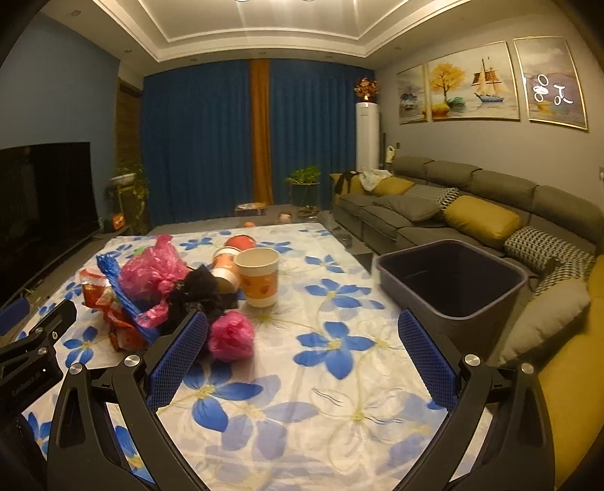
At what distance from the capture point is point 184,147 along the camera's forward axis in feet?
9.260

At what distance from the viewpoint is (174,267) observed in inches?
11.25

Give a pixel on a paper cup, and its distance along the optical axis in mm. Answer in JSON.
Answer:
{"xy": [259, 277], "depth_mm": 336}

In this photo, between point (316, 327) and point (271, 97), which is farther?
point (271, 97)

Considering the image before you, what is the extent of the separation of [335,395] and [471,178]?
212.0 centimetres

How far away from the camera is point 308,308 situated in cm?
35.8

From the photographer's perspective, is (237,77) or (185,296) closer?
(185,296)

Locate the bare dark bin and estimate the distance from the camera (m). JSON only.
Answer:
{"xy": [451, 281], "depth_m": 0.442}

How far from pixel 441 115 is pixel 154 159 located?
148.79 inches

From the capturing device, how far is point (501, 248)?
109.3 centimetres

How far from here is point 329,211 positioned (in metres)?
3.449

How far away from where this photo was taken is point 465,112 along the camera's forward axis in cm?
157.3

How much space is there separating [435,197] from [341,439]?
206.6 centimetres

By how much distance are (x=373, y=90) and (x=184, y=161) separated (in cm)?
293.9

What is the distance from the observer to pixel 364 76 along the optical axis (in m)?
2.906

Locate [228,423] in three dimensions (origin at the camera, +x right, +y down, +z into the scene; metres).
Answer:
(-0.070, 0.173, 0.174)

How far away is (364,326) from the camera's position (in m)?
0.311

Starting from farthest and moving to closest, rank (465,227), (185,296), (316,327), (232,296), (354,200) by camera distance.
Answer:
(354,200), (465,227), (232,296), (316,327), (185,296)

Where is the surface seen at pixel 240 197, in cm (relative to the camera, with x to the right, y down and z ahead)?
(-86.8, -72.5, 327.0)
